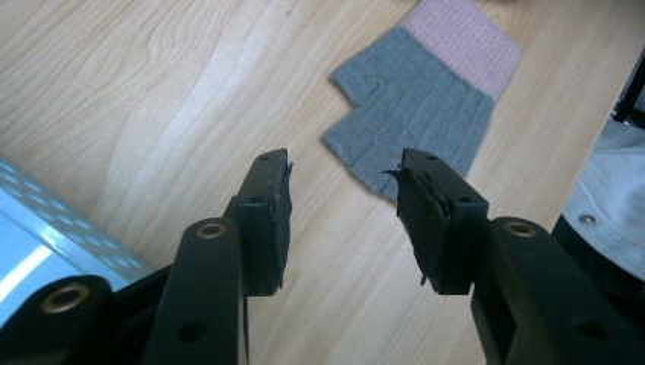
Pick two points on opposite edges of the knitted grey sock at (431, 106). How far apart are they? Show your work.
Actual size ≈ 9.9 cm
Opposite edges: (370, 45), (475, 151)
Apparent size = √((475 - 370)² + (151 - 45)²) = 149 px
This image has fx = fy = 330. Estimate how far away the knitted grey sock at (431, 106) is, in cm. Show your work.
Depth = focal length × actual size / apparent size = 330 × 9.9 / 149 = 21.9 cm
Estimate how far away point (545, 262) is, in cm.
6.3
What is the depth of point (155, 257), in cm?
17.8
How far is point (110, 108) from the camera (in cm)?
19.1
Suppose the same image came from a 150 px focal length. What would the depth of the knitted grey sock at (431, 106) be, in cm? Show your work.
Depth = focal length × actual size / apparent size = 150 × 9.9 / 149 = 10.0 cm
